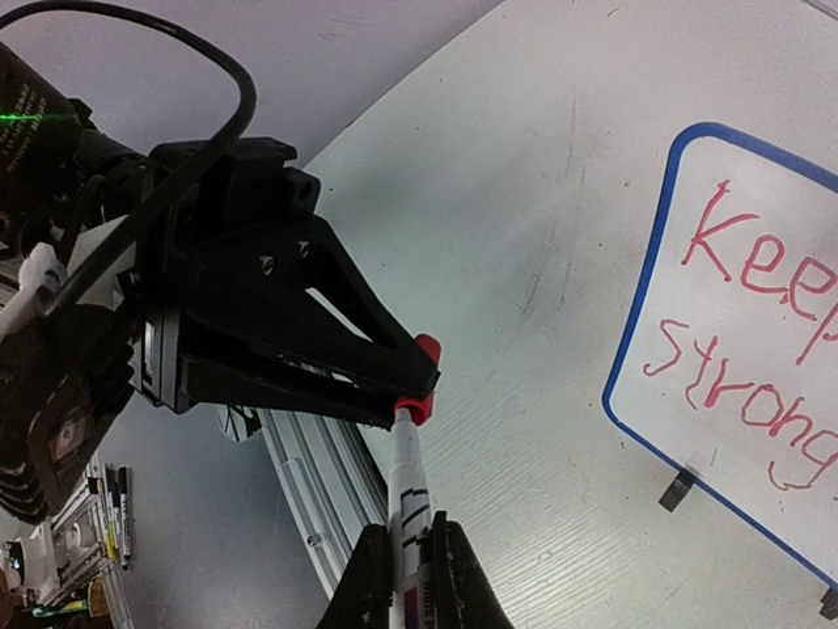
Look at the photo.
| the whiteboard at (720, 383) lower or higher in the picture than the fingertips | higher |
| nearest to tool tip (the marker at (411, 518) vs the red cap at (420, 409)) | the marker |
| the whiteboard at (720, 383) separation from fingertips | 19.9 centimetres |
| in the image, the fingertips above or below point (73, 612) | above |
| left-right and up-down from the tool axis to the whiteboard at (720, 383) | 16.6 centimetres right, 3.3 centimetres down |
